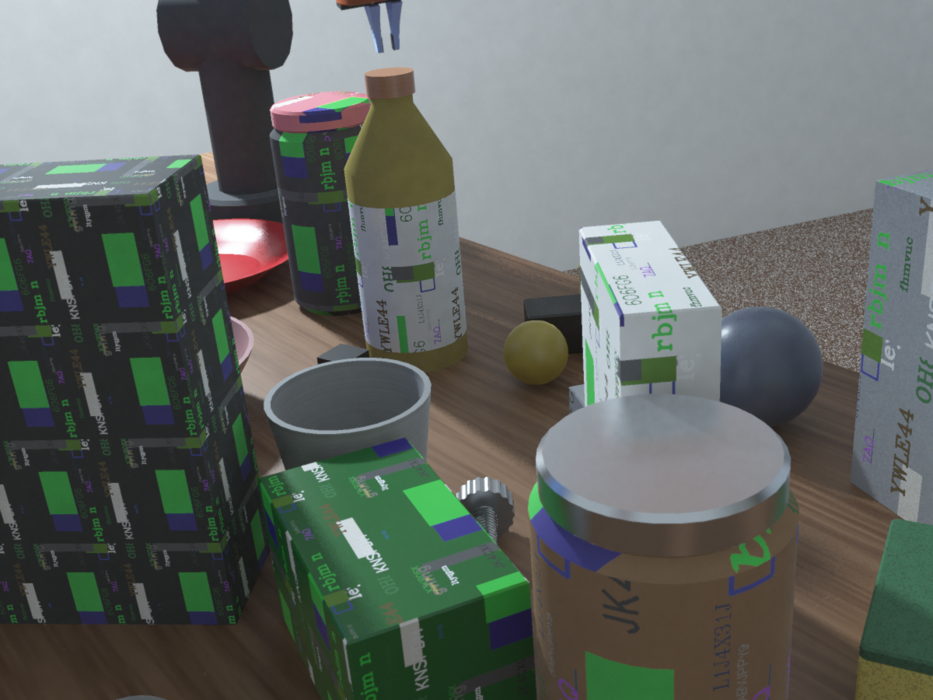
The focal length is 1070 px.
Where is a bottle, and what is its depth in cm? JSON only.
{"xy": [405, 230], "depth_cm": 65.0}
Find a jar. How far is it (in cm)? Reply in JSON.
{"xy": [663, 553], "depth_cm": 30.1}
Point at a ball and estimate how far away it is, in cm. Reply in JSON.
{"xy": [769, 364], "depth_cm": 55.2}
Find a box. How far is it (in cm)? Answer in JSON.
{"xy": [395, 582], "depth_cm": 37.0}
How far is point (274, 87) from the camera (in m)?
2.894
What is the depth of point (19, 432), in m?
0.437
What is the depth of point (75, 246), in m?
0.399
